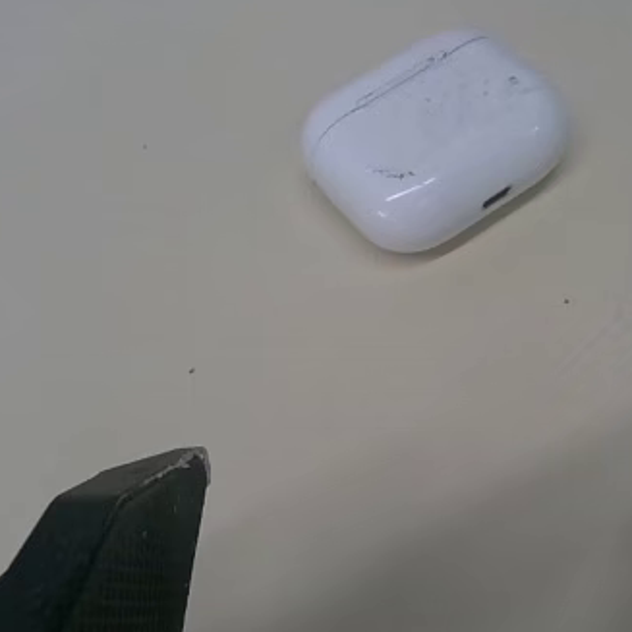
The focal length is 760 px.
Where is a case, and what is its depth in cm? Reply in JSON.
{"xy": [439, 134], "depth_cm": 14.7}
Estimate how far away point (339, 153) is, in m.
0.152
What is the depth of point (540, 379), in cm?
13.9
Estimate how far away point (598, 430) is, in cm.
13.2
